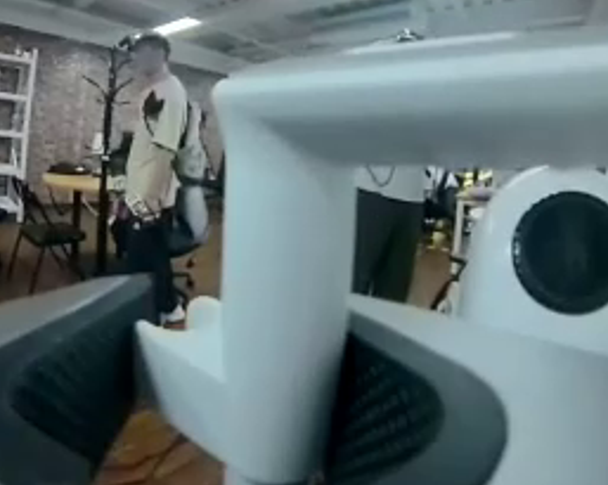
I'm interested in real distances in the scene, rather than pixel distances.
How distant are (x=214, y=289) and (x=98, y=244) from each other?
93.8 centimetres

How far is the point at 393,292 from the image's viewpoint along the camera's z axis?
6.634 feet

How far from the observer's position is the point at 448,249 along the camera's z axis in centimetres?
425.8

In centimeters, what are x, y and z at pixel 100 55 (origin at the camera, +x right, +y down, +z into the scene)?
(-283.1, -244.8, 392.7)

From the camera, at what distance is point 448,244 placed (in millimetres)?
4399

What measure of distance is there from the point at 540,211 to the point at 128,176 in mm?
1746

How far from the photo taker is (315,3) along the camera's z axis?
11.105ft

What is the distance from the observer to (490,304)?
550 millimetres

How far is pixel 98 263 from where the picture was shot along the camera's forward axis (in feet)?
8.028

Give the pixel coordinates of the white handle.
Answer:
(273,304)

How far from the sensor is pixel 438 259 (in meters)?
3.950

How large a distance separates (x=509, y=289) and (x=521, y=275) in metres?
0.026

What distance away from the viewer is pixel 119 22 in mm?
3874

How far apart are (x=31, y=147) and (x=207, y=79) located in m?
2.712

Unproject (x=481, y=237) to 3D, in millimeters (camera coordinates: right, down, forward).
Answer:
(293, 6, 605)
